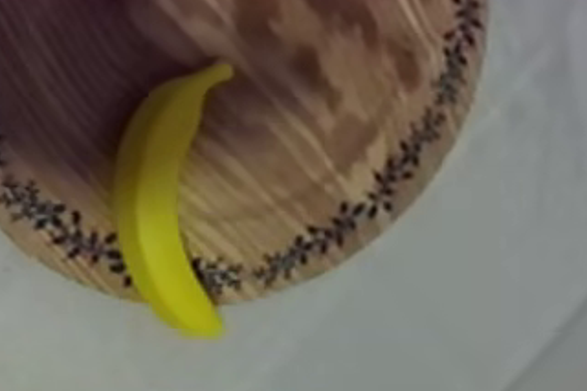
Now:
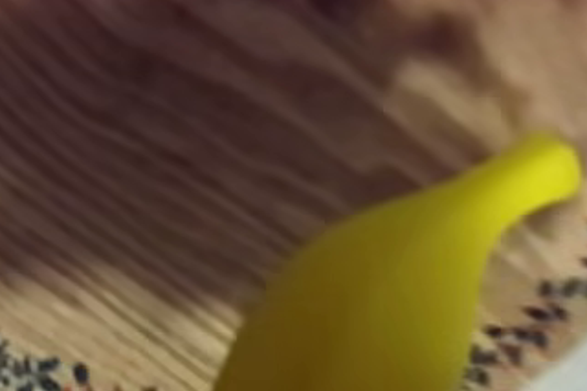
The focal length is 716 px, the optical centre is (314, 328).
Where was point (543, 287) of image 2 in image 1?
[342, 206]
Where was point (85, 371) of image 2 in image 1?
[78, 216]
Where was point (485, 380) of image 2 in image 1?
[304, 260]
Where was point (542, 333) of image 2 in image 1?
[340, 235]
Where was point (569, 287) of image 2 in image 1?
[358, 209]
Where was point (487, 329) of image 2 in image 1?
[308, 227]
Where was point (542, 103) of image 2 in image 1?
[348, 99]
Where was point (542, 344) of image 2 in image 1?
[339, 242]
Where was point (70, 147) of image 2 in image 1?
[101, 84]
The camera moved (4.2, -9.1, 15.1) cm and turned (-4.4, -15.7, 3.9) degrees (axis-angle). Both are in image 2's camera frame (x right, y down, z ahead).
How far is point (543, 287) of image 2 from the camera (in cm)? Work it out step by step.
In image 1: (342, 206)
Lens distortion: too large to triangulate
Depth by eye ≈ 22.9 cm
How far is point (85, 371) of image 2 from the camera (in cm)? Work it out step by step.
In image 1: (78, 216)
Lens distortion: too large to triangulate
Depth by eye ≈ 20.5 cm
